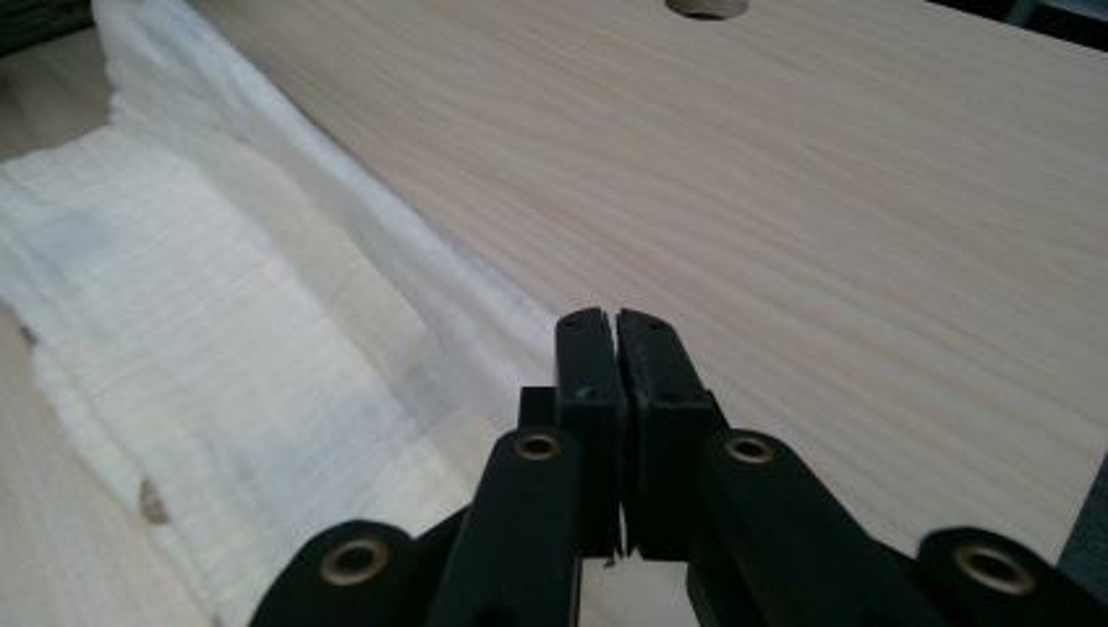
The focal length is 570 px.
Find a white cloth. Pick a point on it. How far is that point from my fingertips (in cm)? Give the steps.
Where the fingertips would meet: at (597, 357), depth ≈ 11.2 cm
White cloth: at (291, 351), depth ≈ 19.0 cm
Forward = object depth - fingertip depth = 19.0 - 11.2 = 7.8 cm
Right of the fingertips ≈ -9.6 cm
Down from the fingertips ≈ 0.4 cm
Straight-line distance = √(forward² + right² + down²) = √(7.8² + (-9.6)² + 0.4²) = 12.4 cm
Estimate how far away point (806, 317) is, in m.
0.189
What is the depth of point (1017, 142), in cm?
23.7
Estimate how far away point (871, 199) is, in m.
0.221
